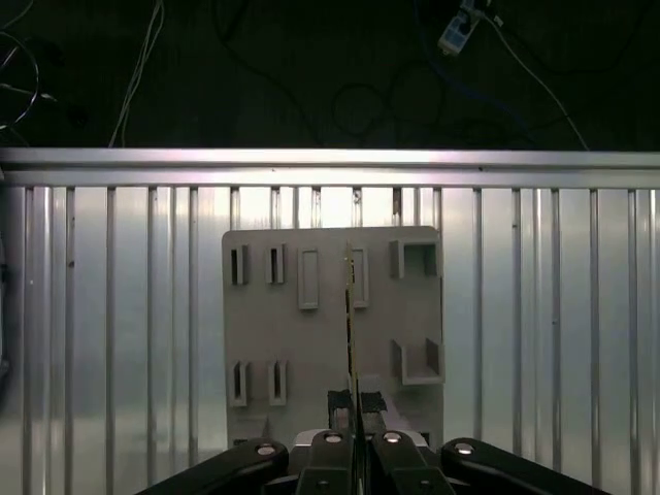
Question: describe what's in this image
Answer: A gripper holds a thin upright strip over a board with raised rectangular holders, which sits on a ribbed metal surface with loose cables on the dark floor beyond.

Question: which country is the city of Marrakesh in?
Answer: Marrakesh is in Morocco.

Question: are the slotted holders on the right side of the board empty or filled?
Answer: The holders on the right side look empty.

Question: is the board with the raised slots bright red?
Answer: No, it's grey.

Question: Now find how far the surface at x=488, y=424 is from the ribbed tabletop near x=125, y=310.
Answer: about 37.2cm

